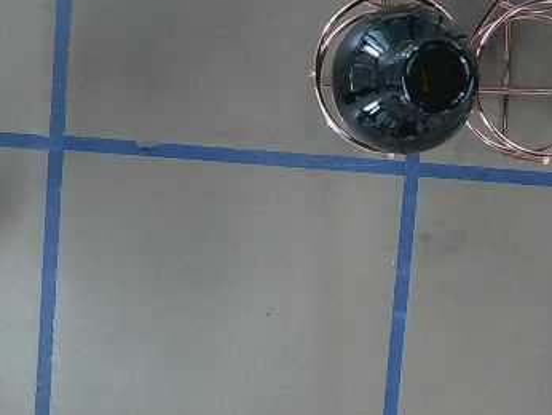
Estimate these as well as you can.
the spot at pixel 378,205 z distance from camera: 0.510 meters.
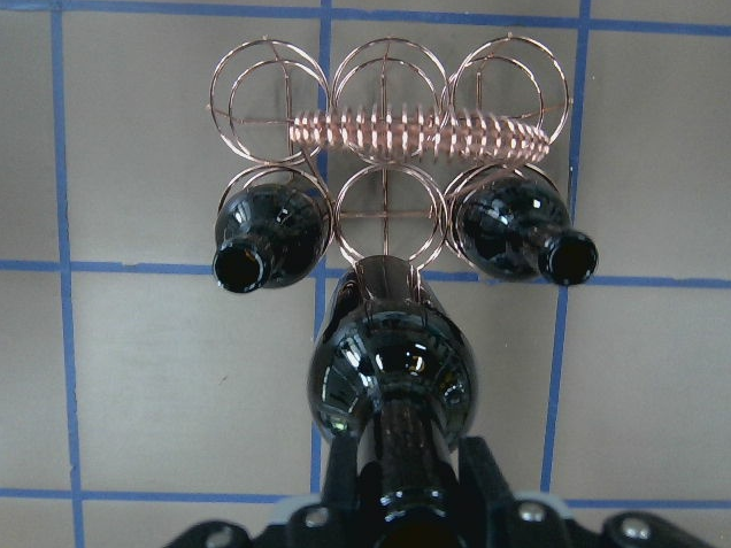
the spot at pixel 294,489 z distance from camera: 0.549 meters.
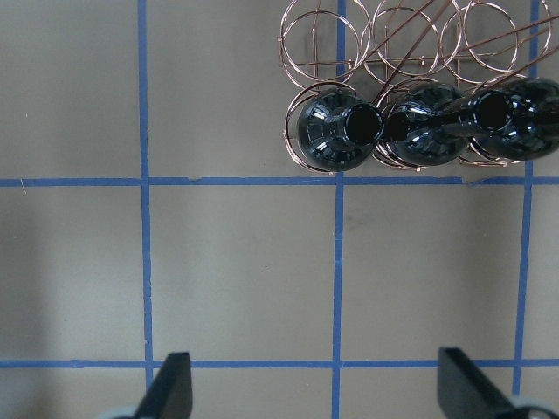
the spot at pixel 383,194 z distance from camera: 0.509 meters.
